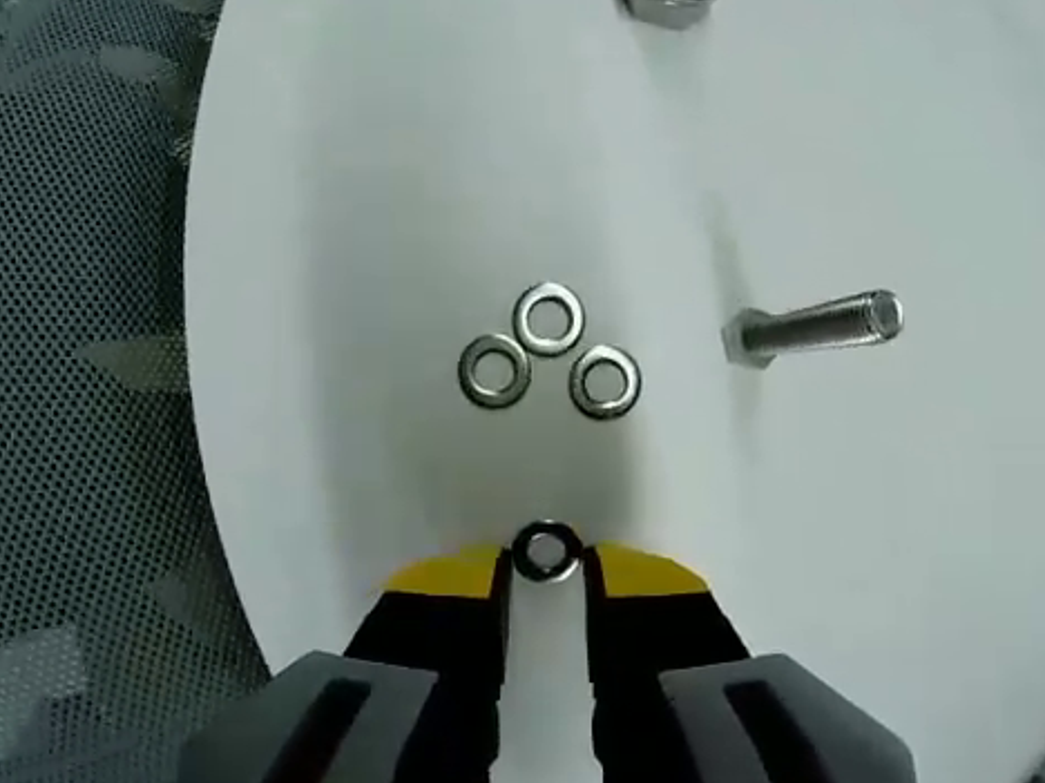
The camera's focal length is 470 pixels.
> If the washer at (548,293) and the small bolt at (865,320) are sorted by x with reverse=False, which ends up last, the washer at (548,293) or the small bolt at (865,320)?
The small bolt
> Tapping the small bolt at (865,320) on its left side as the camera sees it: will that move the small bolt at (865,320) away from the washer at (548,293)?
Yes
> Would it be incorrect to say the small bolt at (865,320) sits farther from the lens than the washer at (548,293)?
Yes
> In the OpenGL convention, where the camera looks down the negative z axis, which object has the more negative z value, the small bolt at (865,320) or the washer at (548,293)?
The washer
